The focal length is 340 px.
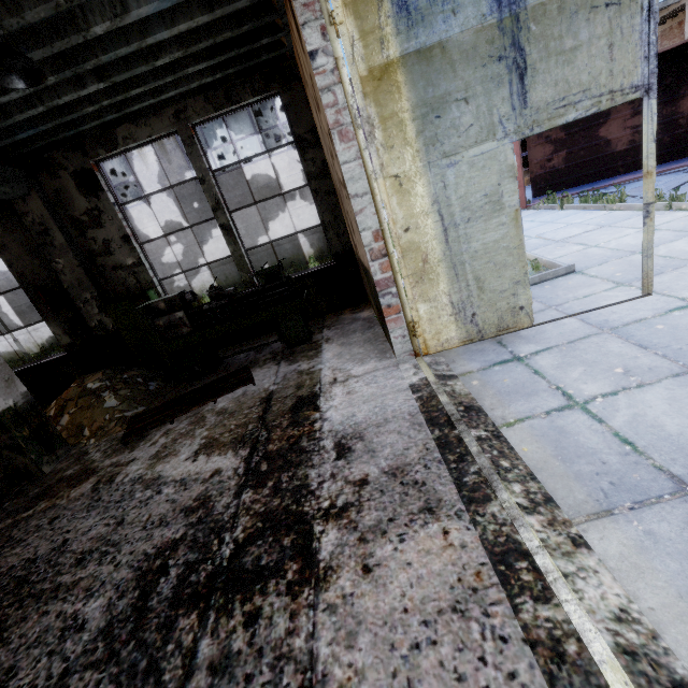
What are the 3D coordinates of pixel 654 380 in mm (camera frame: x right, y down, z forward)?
(2696, 313, 2990)

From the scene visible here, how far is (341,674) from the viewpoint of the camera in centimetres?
173

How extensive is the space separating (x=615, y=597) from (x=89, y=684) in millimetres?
3024

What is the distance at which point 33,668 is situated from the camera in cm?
228

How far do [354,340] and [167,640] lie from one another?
4.27m

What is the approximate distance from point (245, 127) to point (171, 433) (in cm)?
2480

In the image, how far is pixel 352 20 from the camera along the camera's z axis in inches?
124

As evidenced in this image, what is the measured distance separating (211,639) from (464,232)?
411 cm

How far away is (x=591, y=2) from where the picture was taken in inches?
120

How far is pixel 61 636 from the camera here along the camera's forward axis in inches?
95.7

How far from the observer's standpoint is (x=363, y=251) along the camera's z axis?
4.22 m

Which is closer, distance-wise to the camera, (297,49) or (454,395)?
(454,395)

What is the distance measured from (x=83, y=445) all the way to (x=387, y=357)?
16.0ft

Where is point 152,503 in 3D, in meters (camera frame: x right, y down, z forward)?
(-1.94, 1.62, 3.48)

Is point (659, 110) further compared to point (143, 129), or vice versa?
point (659, 110)

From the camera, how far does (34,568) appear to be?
3164 mm

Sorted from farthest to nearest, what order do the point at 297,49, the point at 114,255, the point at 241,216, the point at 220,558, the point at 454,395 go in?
the point at 241,216
the point at 114,255
the point at 297,49
the point at 454,395
the point at 220,558

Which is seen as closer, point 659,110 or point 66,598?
point 66,598

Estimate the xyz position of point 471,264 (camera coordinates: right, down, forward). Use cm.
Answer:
(147, -91, 396)

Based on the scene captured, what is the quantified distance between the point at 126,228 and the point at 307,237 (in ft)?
34.4

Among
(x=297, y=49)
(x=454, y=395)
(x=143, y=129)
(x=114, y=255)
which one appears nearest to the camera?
(x=454, y=395)

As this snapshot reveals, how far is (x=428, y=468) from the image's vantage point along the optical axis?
2764 mm

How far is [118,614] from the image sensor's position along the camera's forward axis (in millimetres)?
2449
